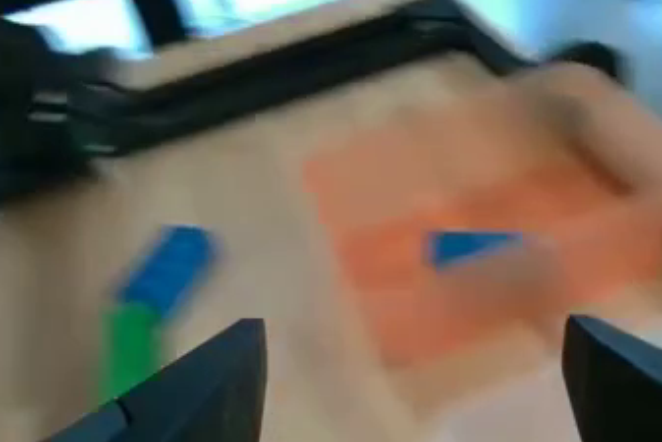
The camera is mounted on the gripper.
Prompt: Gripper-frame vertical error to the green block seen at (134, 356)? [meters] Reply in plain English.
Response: The gripper's vertical error to the green block seen at (134, 356), expressed in its own frame, is 0.116m down.

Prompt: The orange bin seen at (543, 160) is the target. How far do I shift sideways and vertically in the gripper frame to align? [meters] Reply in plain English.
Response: In the gripper frame, pointing the fingers straight at the orange bin seen at (543, 160) calls for a shift of 0.106m right and 0.045m down.

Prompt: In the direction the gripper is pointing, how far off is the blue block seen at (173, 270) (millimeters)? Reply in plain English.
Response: Moving straight along its axis, the tool tip reaches the level of the blue block seen at (173, 270) after 252mm.

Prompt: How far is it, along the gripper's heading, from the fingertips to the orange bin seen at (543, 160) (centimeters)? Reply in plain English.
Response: Only counting the approach direction, the orange bin seen at (543, 160) is forward of the fingertip plane by 31.0cm.

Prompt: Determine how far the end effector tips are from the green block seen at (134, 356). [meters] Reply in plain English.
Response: Distance from the claw tips to the green block seen at (134, 356) is estimated at 0.251m.

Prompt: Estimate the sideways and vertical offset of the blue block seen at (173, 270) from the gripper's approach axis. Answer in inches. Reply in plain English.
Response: To center the blue block seen at (173, 270) on the tool axis, the gripper moves 4.9in left and 3.9in down.

